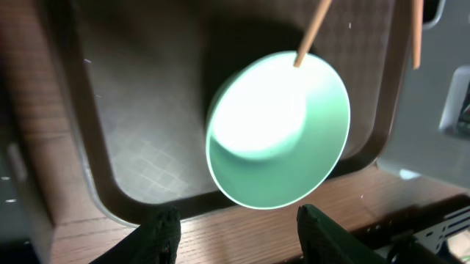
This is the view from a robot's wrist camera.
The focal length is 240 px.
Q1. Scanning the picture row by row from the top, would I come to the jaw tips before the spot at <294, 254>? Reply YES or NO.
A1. YES.

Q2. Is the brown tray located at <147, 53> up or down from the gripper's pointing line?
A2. up

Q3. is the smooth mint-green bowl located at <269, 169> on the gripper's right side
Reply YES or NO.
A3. YES.

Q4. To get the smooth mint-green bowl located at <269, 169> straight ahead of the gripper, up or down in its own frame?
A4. down

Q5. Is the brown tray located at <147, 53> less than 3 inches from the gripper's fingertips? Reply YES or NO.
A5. NO.

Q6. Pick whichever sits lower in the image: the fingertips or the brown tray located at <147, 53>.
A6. The fingertips.

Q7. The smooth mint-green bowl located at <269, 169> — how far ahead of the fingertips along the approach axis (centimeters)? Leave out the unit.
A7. 11.3

